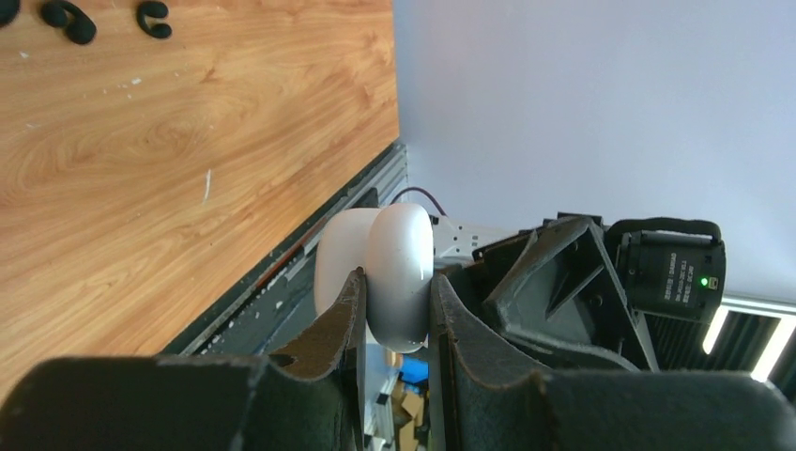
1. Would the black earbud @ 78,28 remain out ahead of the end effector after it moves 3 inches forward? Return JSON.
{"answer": true}
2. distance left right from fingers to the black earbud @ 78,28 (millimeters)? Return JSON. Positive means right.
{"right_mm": -204}
